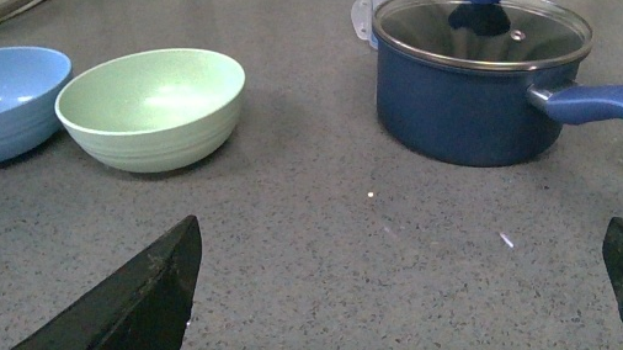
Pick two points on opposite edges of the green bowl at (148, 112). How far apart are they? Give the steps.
Real span ≈ 12.8 cm
Edge pixels: (56, 110), (240, 110)
Span in the image = 240 − 56 = 184 px
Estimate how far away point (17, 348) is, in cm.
6.5
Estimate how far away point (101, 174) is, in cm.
37.2
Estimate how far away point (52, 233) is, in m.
0.32
